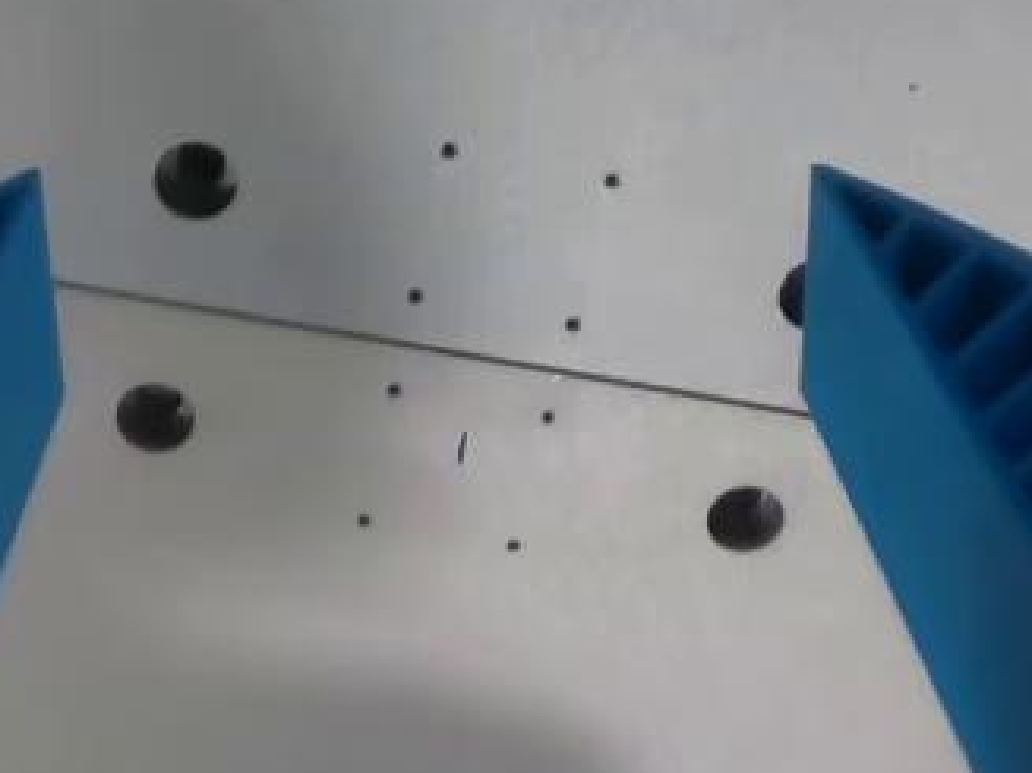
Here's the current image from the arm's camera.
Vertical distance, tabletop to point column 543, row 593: 0.0 centimetres
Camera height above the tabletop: 37.4 centimetres
